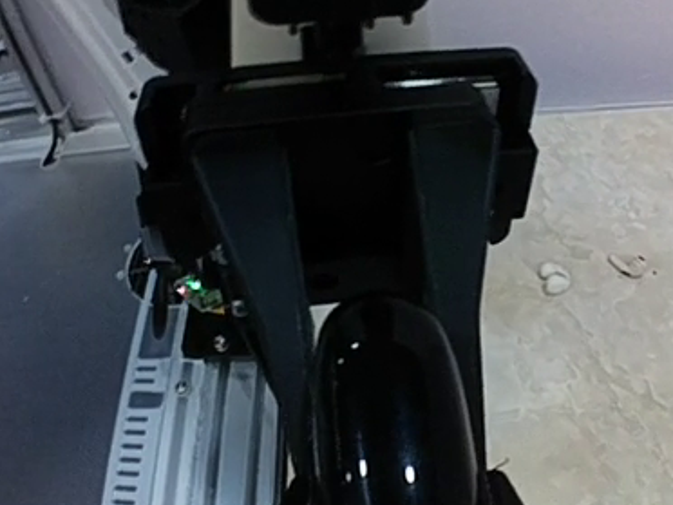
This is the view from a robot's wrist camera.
The camera is separated from the spot at pixel (527, 370) by 16.9 inches.
The depth at the spot at pixel (22, 156) is 26.4 inches.
A string stretched from the spot at pixel (263, 13) to the spot at pixel (527, 370) would measure 14.9 inches.
The distance between the camera and the spot at pixel (116, 176) comes out to 24.4 inches.
The spot at pixel (263, 13) has a depth from the camera of 4.2 inches.
In this image, the depth of the spot at pixel (626, 185) is roughly 20.3 inches.
